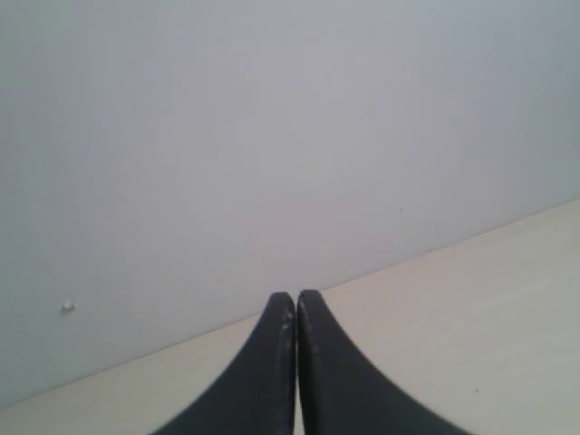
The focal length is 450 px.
Q1. What is the depth value of pixel 454,123 in centimetres?
A1. around 61.6 cm

Q2. What is the true 3D distance from pixel 528,248 to pixel 88,75 in centimetres?
A2. around 63.1 cm

Q3. I want to know how far pixel 362,184 is from the camera. (in centimetres)
A3. around 64.6 cm

Q4. What is the distance between pixel 362,184 and pixel 353,88, measured point to point in centimetres?
A4. around 13.6 cm

Q5. What's the camera depth reading for pixel 154,25 in centimetres?
A5. around 58.3 cm

Q6. Does pixel 24,41 lie beyond 30 cm of the camera?
A6. yes

Q7. Give the 3D distance separating pixel 154,25 and pixel 454,123. (in centimetres)
A7. around 42.0 cm

Q8. depth of pixel 353,88
(in centimetres)
A8. around 60.4 cm

